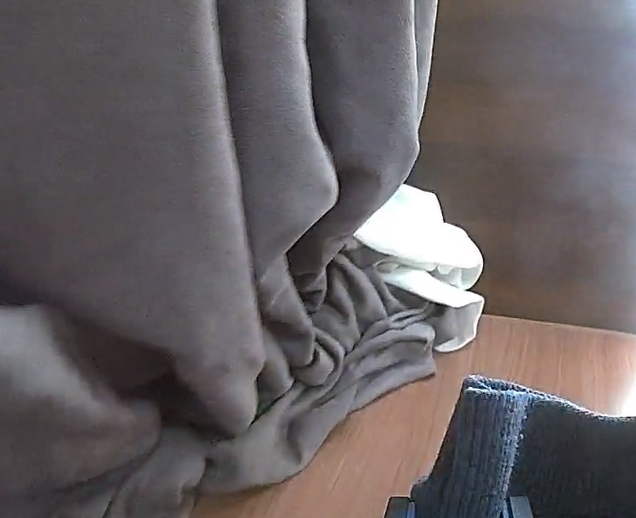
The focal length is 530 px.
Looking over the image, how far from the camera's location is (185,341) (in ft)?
0.851

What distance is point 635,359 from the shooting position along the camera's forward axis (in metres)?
0.438

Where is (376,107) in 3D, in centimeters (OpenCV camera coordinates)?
(2.8, -8.3, 28.3)

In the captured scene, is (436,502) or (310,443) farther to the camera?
(310,443)

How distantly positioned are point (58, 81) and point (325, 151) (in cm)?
14.2

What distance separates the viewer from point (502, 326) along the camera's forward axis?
0.515 meters

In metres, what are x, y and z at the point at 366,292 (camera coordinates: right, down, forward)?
(0.039, 0.027, 0.429)

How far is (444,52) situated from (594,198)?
191mm

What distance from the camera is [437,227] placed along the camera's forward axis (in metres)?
0.474

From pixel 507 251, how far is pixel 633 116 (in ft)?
0.594

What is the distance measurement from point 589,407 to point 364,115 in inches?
11.87

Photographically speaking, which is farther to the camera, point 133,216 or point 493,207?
point 493,207

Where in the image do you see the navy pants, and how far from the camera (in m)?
(597,473), 0.110 m

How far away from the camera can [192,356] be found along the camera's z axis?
26.8 centimetres

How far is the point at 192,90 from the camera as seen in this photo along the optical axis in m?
0.197

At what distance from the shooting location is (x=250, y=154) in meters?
0.239

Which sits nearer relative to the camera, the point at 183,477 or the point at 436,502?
the point at 436,502

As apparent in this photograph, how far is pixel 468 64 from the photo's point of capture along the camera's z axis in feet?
1.422
